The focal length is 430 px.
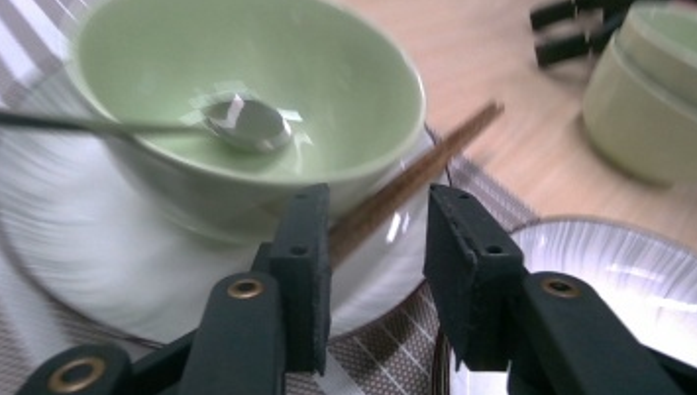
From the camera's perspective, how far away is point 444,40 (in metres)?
0.371

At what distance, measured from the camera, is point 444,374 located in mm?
130

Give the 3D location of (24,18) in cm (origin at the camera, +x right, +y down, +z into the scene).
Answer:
(-19.0, -10.5, 24.2)

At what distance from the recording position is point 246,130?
18.8 centimetres

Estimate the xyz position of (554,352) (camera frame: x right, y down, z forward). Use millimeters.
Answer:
(28, 21, 58)

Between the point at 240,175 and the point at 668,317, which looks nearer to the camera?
the point at 240,175

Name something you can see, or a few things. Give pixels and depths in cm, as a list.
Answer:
- chopsticks (413, 179): 18.6 cm

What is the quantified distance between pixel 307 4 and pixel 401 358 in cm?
15.8

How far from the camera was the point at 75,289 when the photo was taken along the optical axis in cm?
13.5

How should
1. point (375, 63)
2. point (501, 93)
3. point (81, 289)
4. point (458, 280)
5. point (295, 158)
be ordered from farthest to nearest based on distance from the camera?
point (501, 93), point (295, 158), point (375, 63), point (81, 289), point (458, 280)

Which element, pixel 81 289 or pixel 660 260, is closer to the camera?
pixel 81 289

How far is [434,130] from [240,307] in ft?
0.766

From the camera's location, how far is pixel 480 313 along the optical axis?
77 millimetres

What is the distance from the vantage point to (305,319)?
7.5 centimetres

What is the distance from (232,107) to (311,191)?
0.365 feet

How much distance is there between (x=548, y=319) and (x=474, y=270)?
0.015m

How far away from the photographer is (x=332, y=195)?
0.126m

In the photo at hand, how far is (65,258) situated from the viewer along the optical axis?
149 mm
